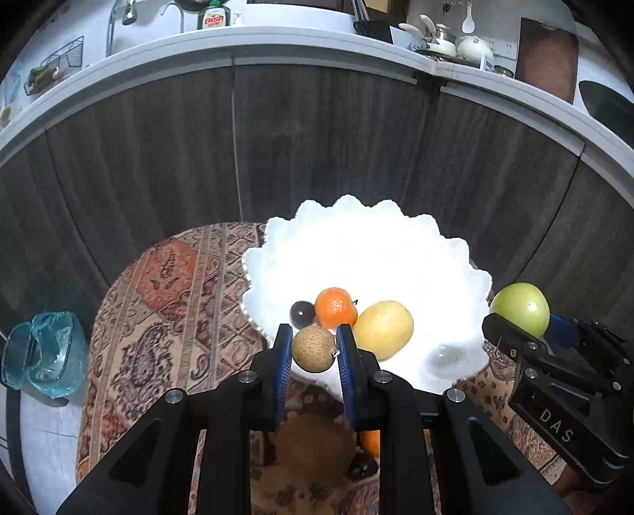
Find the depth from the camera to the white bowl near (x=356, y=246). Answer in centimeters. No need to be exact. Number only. 34
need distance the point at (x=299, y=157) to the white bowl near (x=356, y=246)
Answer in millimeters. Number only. 249
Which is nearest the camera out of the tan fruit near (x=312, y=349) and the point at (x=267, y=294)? tan fruit near (x=312, y=349)
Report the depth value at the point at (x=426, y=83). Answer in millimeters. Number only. 401
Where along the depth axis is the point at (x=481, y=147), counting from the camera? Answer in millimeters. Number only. 355
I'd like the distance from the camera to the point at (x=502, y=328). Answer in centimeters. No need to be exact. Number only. 11
